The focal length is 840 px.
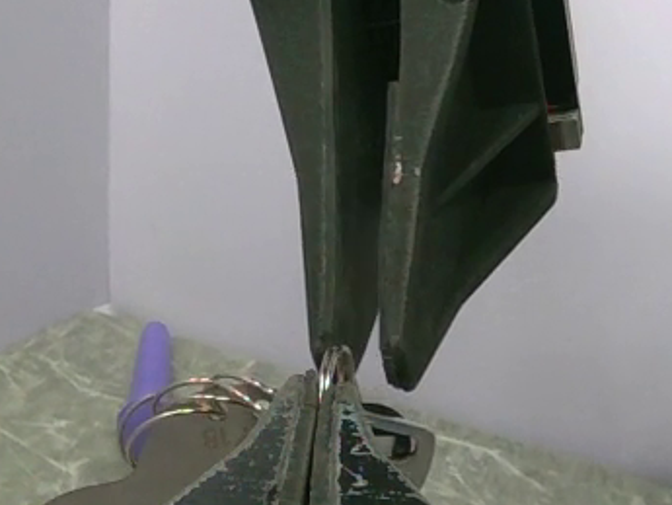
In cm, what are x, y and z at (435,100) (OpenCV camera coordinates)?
(2.0, -2.9, 16.5)

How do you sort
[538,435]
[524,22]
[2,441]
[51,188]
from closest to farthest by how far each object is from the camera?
[524,22] → [2,441] → [538,435] → [51,188]

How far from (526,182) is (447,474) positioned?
55.7cm

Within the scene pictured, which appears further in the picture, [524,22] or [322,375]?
[524,22]

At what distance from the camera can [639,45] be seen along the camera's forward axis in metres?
0.687

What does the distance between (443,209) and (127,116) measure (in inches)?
31.50

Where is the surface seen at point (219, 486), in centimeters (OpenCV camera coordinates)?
(-1.3, 2.6, 9.3)

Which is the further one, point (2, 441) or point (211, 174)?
point (211, 174)

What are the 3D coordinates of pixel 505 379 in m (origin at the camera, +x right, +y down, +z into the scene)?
(0.166, 0.124, 0.813)

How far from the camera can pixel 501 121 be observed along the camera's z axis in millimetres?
193

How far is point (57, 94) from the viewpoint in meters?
0.854

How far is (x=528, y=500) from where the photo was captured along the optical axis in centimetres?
69.7

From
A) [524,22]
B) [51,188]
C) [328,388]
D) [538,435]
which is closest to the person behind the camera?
[328,388]

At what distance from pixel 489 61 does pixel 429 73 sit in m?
0.030

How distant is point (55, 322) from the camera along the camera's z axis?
3.022 feet

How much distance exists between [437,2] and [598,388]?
2.206ft

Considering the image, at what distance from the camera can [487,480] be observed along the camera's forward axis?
2.350 feet

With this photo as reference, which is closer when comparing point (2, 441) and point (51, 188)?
point (2, 441)

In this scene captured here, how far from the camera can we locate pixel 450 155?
6.84 inches

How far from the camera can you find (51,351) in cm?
85.7

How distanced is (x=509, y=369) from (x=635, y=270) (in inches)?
6.14

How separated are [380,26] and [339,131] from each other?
32mm

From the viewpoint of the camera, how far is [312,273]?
0.170 m
